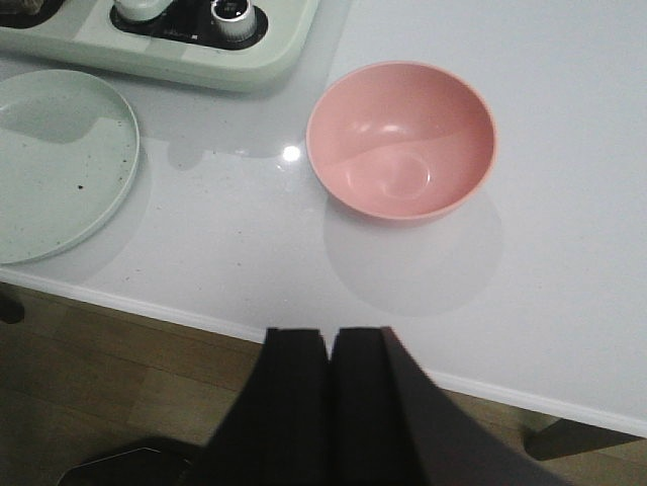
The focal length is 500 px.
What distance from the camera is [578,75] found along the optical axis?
1.442 feet

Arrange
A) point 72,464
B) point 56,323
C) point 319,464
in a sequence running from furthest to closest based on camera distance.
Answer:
point 56,323, point 72,464, point 319,464

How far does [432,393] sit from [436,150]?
13.39 inches

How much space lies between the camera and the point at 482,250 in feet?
1.246

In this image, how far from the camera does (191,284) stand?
1.249 ft

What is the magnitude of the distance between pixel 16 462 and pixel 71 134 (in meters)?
1.000

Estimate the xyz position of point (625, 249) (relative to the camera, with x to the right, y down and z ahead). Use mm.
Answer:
(227, 14, 374)

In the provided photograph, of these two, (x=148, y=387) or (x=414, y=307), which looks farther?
(x=148, y=387)

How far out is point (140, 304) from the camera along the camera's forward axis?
1.236 ft

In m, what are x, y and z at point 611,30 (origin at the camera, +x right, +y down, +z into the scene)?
(0.265, -0.182, 0.457)

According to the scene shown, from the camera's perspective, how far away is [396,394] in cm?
8.6

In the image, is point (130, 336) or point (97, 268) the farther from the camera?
point (130, 336)

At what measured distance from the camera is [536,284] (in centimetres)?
36.7

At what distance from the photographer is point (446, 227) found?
39.0cm

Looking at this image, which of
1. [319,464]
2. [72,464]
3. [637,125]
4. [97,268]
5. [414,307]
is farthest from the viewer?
[72,464]

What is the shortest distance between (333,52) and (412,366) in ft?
1.375

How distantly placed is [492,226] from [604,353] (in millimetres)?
115

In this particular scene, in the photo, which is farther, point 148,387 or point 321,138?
point 148,387

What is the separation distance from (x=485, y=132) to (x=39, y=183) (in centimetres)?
36.0

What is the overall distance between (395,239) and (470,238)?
57mm

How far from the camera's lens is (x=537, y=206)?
39.2cm

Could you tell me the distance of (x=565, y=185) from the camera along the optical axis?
1.304 ft

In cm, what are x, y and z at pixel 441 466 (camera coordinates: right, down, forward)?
(1.6, 3.2, 6.8)
